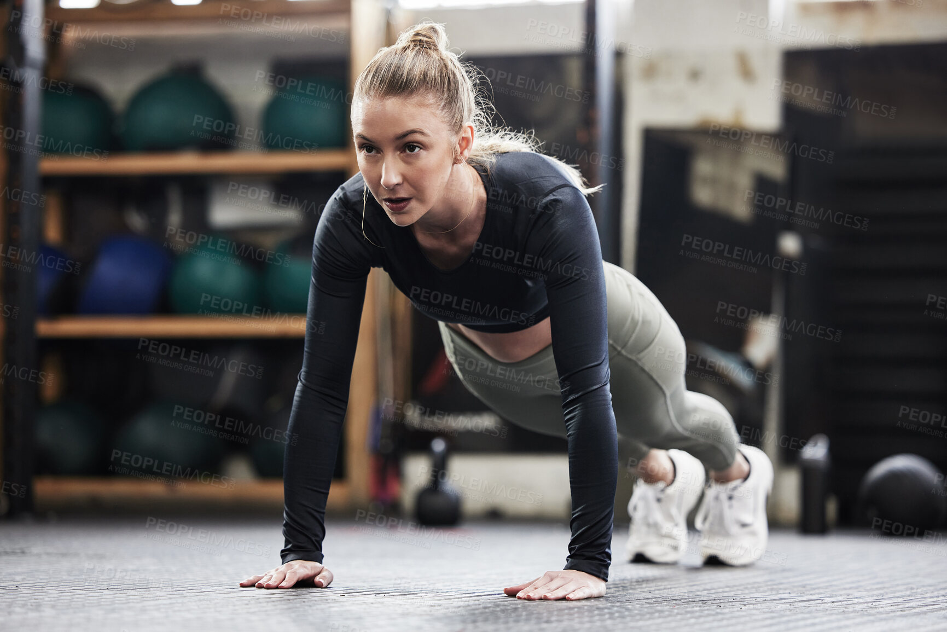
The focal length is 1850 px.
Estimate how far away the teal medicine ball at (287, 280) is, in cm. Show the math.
Edge pixels: (294, 238), (290, 313)
Real span ≈ 29.0 cm
Apparent span = √((294 − 290)² + (313 − 238)²) = 75 px
Depth = focal length × real span ÷ apparent span = 1850 × 29.0 ÷ 75 = 715.3 cm
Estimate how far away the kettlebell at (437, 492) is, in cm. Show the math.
Edge pixels: (438, 437), (437, 526)
Real span ≈ 31.0 cm
Apparent span = √((438 − 437)² + (526 − 437)²) = 89 px
Depth = focal length × real span ÷ apparent span = 1850 × 31.0 ÷ 89 = 644.4 cm
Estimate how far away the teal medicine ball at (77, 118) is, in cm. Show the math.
Edge pixels: (41, 118), (114, 118)
Real span ≈ 29.8 cm
Apparent span = 114 − 41 = 73 px
Depth = focal length × real span ÷ apparent span = 1850 × 29.8 ÷ 73 = 755.2 cm
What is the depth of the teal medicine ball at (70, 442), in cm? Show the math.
Edge pixels: (70, 402), (70, 474)
Real span ≈ 28.3 cm
Apparent span = 474 − 402 = 72 px
Depth = focal length × real span ÷ apparent span = 1850 × 28.3 ÷ 72 = 727.2 cm
